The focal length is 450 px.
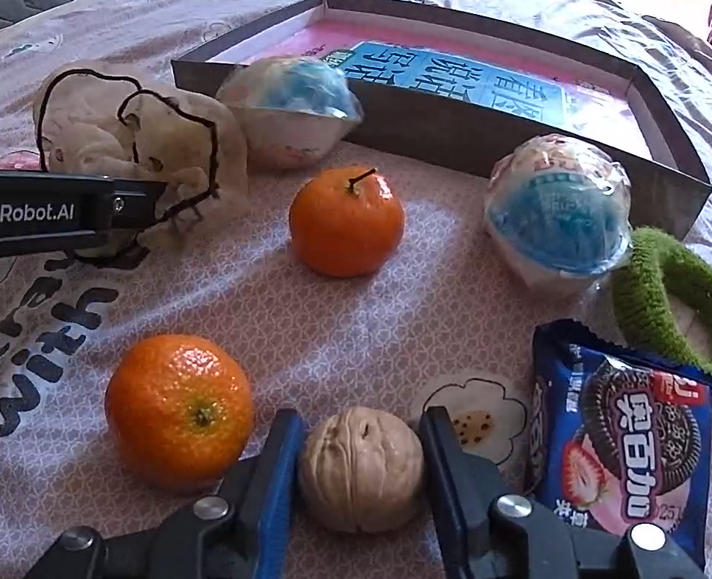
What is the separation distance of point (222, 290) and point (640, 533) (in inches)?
5.35

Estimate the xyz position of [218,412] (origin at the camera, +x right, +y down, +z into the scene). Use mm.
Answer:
(-33, 29, 103)

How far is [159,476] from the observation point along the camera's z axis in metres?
0.095

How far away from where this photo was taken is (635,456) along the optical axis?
95 mm

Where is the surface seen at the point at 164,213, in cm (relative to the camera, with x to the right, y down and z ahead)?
(-6.7, -2.7, 14.8)

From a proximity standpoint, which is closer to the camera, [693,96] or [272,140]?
[272,140]

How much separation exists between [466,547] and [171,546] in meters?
0.050

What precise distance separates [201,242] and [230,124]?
1.79 inches

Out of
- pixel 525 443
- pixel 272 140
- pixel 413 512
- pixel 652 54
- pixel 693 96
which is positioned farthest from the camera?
pixel 652 54

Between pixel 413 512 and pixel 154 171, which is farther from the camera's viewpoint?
pixel 154 171

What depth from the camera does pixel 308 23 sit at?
1.177ft

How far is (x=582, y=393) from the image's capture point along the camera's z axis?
0.105 meters

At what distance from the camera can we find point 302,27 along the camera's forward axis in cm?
35.3

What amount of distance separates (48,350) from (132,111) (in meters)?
0.089

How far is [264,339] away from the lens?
0.137 m

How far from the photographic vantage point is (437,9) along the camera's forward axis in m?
0.349

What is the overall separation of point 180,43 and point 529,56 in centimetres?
30.0

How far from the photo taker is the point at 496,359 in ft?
0.441

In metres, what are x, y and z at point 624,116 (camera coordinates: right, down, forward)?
(0.202, -0.133, 0.280)

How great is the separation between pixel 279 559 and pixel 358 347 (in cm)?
7.2

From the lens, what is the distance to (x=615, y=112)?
0.927 feet

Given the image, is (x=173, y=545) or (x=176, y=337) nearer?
(x=173, y=545)

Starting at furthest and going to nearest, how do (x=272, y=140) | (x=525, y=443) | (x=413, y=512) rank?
(x=272, y=140) → (x=525, y=443) → (x=413, y=512)
